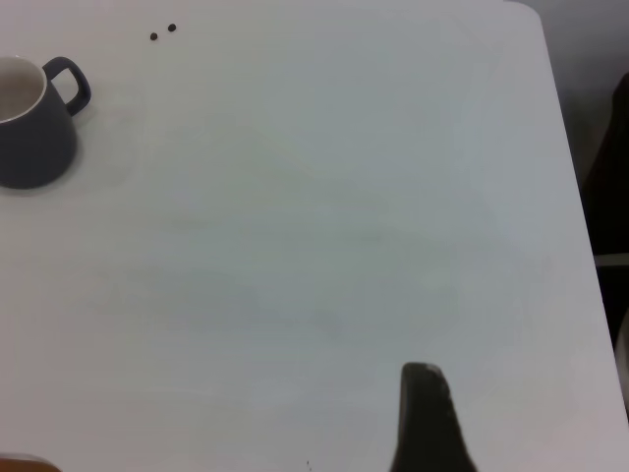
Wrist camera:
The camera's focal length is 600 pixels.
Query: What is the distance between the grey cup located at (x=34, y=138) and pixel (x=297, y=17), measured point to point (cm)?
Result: ~31.8 cm
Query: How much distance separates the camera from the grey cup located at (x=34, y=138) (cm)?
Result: ~49.4 cm
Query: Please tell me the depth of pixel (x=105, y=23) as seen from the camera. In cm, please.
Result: ~64.7 cm
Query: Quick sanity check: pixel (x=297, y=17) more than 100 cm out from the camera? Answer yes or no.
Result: no
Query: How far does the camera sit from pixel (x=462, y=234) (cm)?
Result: ~53.4 cm
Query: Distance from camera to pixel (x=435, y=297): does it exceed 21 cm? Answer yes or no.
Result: yes
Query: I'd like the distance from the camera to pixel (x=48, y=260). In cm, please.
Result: ~50.6 cm
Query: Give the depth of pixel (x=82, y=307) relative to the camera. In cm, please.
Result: ~48.6 cm
